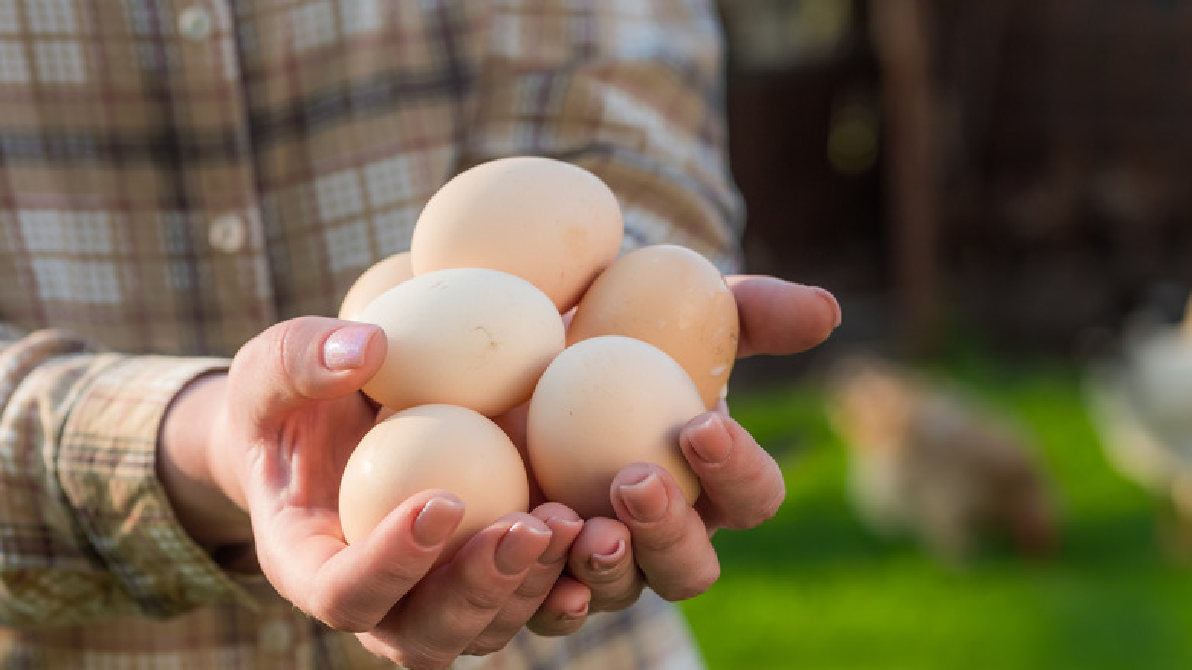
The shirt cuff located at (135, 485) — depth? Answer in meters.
0.520m
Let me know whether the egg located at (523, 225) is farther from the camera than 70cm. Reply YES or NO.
NO
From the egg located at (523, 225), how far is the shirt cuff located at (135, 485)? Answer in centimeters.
14.0cm
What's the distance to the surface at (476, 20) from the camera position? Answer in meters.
0.619m
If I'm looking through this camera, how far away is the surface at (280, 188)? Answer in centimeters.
60.9cm
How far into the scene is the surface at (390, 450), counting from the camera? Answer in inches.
18.5in
